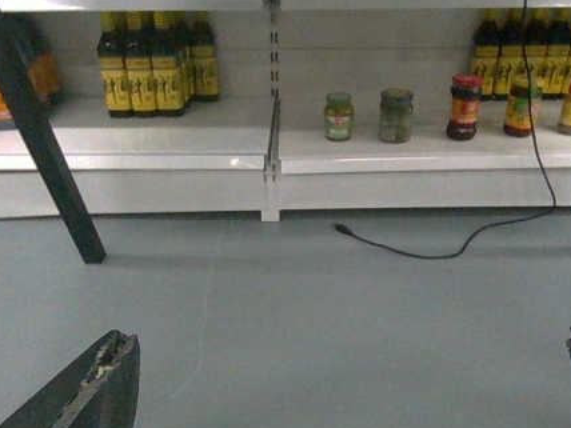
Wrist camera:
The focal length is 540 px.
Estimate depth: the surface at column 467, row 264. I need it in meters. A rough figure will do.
roughly 1.07 m
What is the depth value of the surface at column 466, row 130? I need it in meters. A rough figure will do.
roughly 1.17 m
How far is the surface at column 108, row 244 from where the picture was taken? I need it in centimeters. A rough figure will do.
roughly 115 cm
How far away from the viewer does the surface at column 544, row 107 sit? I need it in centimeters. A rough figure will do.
roughly 138 cm
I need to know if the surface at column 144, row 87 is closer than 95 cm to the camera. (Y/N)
N
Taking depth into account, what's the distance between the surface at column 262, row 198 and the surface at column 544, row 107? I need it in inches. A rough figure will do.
roughly 31 in
